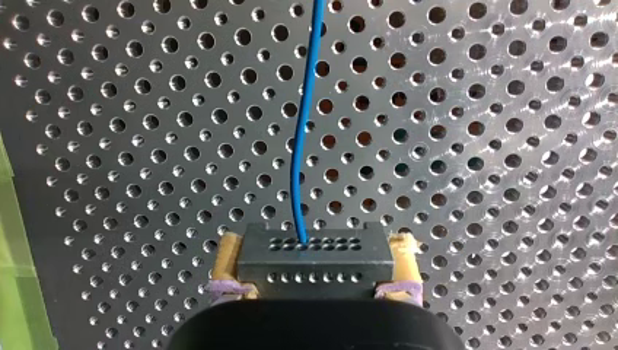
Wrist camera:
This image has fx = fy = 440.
From the viewpoint of this photo, the black connector at (314, 253) is 11 centimetres away.
From the viewpoint of this photo, the spot at (210, 134) is 25 centimetres away.
From the viewpoint of this photo, the spot at (340, 26) is 22 centimetres away.
From the viewpoint of this photo, the spot at (570, 235) is 25 centimetres away.
From the viewpoint of this photo, the spot at (384, 306) is 8 centimetres away.
From the viewpoint of this photo, the spot at (362, 327) is 7 centimetres away.
The distance of the black connector at (314, 253) from the spot at (362, 327) is about 4 centimetres.
